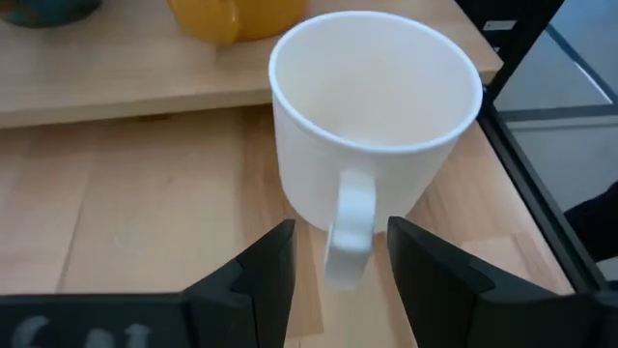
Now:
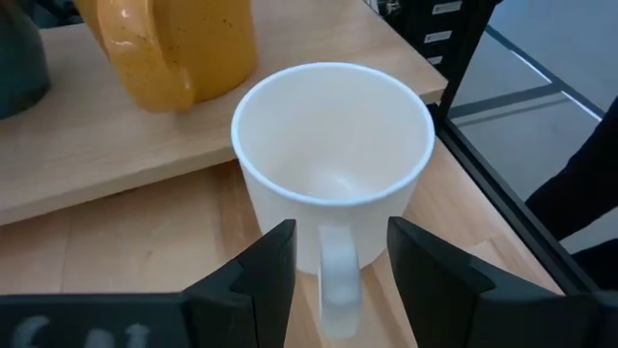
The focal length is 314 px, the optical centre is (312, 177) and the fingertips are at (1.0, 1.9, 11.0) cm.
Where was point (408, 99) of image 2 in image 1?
[459, 60]
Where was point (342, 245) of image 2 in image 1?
[363, 193]
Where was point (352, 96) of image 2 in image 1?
[404, 53]
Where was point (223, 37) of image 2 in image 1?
out of view
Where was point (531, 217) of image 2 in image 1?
[565, 224]
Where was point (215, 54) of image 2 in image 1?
out of view
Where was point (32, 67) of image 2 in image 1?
out of view
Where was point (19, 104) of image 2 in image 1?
[70, 16]
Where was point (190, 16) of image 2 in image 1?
out of view
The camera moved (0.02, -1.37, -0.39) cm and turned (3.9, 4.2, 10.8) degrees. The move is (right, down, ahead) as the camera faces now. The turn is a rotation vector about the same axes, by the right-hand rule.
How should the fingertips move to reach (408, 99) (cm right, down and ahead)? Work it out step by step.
Match in image 1: (459, 60)
Lens distortion: small
With the camera's turn undone = (459, 60) rotated by (-3.9, -4.2, -10.8) degrees = (408, 65)
Shift in y = 65 − 99 = -34 px
Pixels from centre = 65 − 177 = -112 px
Depth = (focal length × move down − pixels from centre × move ahead) / shift = (314 × (-1.37) − (-112) × (-0.39)) / (-34) = (-430.18 − 43.68) / (-34) = -473.86 / (-34) = 13.9 cm
Right of the camera = (x − centre x) × depth / focal length = (408 − 312) × 13.9 / 314 = 4.2 cm
Down from the camera = (y − centre y) × depth / focal length = (99 − 177) × 13.9 / 314 = -3.5 cm
Offset = (right, down, depth) − fingertips = (4.2, -3.5, 13.9) − (1.0, 1.9, 11.0) = (3.2, -5.4, 2.9) cm
Between the fingers? no
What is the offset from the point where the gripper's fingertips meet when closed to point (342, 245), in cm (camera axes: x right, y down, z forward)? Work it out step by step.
Match in image 1: (363, 193)
Lens distortion: small
With the camera's turn undone = (363, 193) rotated by (-3.9, -4.2, -10.8) degrees = (344, 206)
Shift in y = 206 − 245 = -39 px
Pixels from centre = 206 − 177 = 29 px
Depth = (focal length × move down − pixels from centre × move ahead) / shift = (314 × (-1.37) − 29 × (-0.39)) / (-39) = (-430.18 − (-11.31)) / (-39) = -418.87 / (-39) = 10.7 cm
Right of the camera = (x − centre x) × depth / focal length = (342 − 312) × 10.7 / 314 = 1.0 cm
Down from the camera = (y − centre y) × depth / focal length = (245 − 177) × 10.7 / 314 = 2.3 cm
Offset = (right, down, depth) − fingertips = (1.0, 2.3, 10.7) − (1.0, 1.9, 11.0) = (0.0, 0.4, -0.3) cm
Between the fingers? yes
